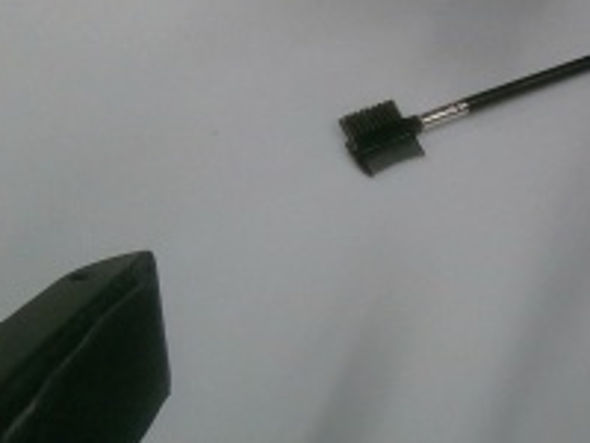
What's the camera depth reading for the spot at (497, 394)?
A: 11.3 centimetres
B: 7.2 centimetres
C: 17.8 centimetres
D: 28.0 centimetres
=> C: 17.8 centimetres
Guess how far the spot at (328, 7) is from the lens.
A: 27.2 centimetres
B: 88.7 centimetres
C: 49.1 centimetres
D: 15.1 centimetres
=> A: 27.2 centimetres
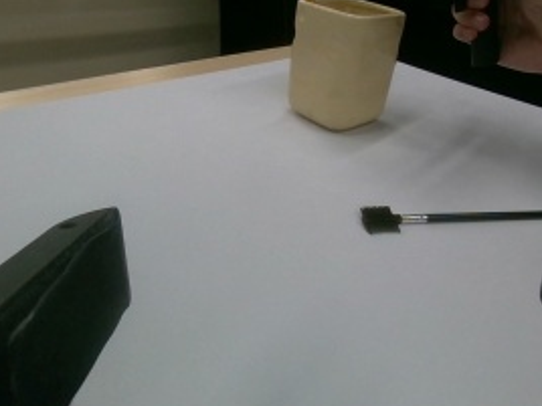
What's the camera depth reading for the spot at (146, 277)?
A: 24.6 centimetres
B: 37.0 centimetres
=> A: 24.6 centimetres
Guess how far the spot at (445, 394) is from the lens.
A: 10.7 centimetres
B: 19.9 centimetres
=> B: 19.9 centimetres
